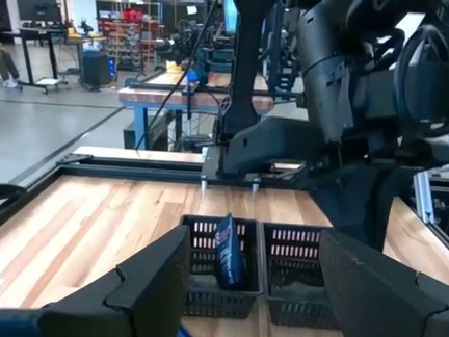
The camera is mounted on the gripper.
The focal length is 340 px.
Looking down the gripper's axis, the fingertips are behind the bluish packet by 28.2 centimetres.
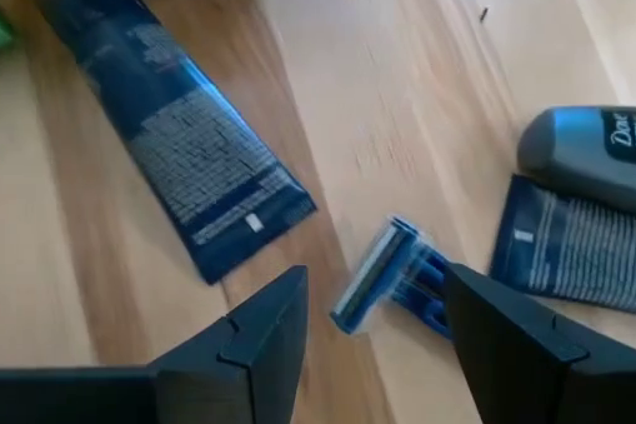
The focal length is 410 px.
Looking down the gripper's axis, the fingertips are behind the blue razor near x=387, y=285 by 2.1 centimetres.
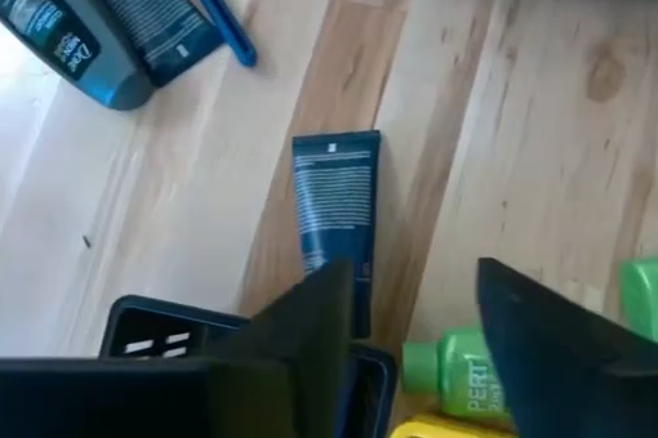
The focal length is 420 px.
Looking down the gripper's axis, the fingertips are behind the dark blue tube near x=334, y=213 by 8.7 centimetres.
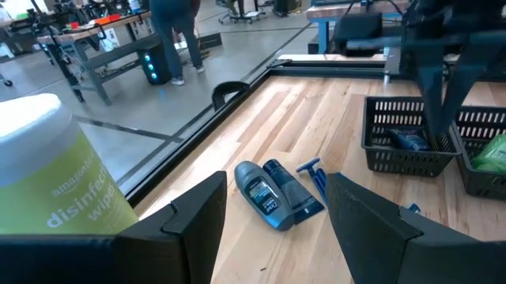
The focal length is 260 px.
Looking down the gripper's axis, the fingertips are behind the blue razor near x=314, y=173 by 24.5 centimetres.
